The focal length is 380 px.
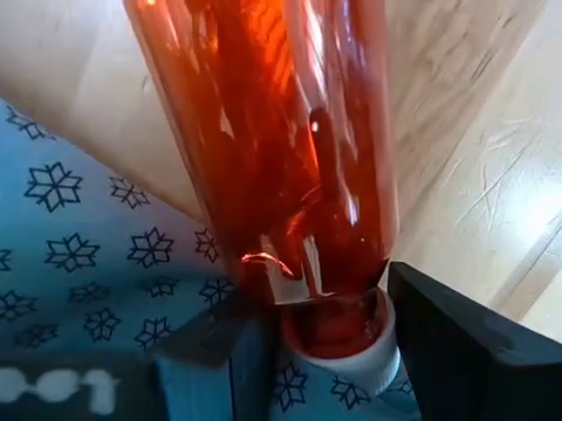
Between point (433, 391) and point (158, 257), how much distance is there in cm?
7.2

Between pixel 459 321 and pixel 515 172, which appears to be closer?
pixel 459 321

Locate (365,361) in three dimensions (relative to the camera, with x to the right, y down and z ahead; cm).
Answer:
(2.0, 3.6, 8.8)

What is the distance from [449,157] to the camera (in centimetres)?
9.5

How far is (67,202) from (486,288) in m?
0.12

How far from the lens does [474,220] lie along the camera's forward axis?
10.3 centimetres

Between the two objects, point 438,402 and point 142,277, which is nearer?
point 438,402

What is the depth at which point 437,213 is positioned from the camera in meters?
0.10

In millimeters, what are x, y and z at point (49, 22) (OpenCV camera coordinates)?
(-46, -38, 78)

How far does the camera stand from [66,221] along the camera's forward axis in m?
0.09

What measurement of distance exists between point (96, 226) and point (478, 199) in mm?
99

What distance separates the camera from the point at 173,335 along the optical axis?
0.217 feet

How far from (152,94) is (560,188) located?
110 mm

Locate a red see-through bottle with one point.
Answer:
[279,153]

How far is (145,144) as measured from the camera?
89 millimetres

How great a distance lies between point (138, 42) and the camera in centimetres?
8.0

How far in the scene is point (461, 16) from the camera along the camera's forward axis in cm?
8.3
